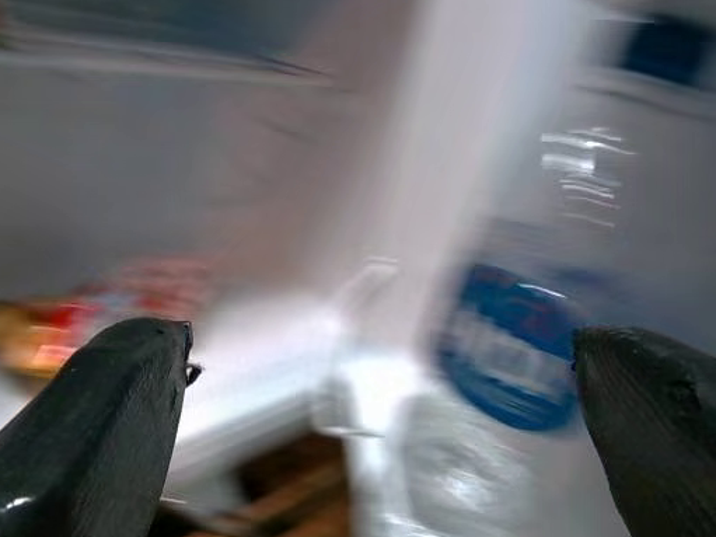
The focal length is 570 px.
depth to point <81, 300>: 0.35 m
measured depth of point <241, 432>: 0.33 m
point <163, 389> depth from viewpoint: 0.08 m
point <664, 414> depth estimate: 0.07 m
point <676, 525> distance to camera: 0.07 m
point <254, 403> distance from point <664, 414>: 0.30 m
